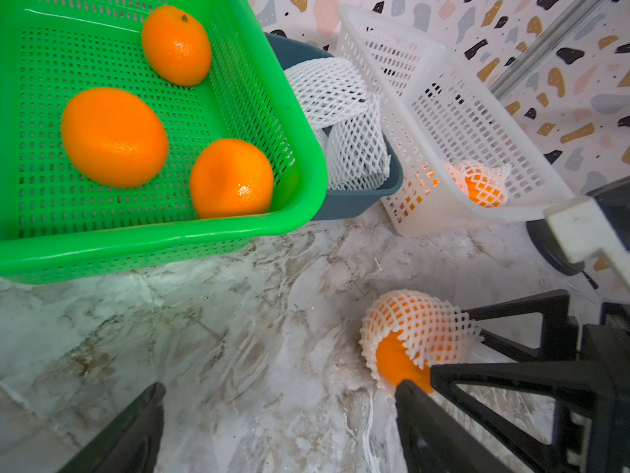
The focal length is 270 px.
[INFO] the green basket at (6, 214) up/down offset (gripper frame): up by 1.9 cm
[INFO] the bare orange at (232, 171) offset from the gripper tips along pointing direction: 14.2 cm
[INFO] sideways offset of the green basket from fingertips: left by 20.1 cm
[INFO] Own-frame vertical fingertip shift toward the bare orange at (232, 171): up
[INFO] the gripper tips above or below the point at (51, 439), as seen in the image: above
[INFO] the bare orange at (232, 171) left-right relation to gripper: left
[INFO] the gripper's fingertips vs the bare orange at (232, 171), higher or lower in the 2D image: lower
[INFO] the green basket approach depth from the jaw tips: 12.2 cm
